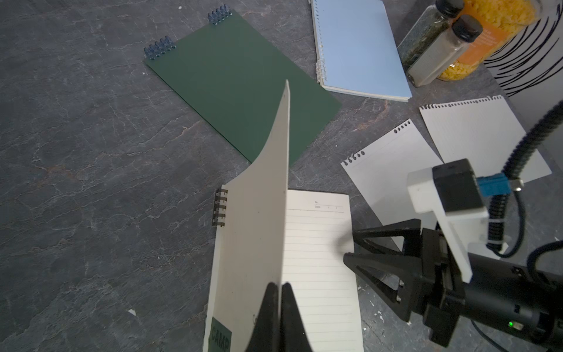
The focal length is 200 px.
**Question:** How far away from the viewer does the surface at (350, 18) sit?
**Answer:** 42.2 centimeters

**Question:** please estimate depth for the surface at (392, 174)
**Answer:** 32.2 centimeters

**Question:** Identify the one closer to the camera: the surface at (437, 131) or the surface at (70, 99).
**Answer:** the surface at (70, 99)

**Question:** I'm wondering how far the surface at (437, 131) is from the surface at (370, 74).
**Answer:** 16.2 centimeters

